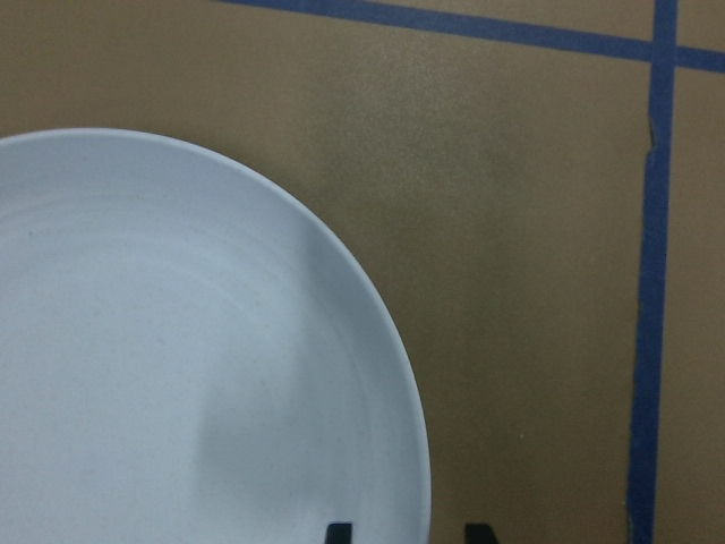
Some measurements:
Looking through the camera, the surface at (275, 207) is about 17 centimetres away.
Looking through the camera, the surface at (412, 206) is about 20 centimetres away.
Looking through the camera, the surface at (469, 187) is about 20 centimetres away.
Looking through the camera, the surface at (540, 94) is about 21 centimetres away.
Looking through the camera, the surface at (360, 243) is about 20 centimetres away.
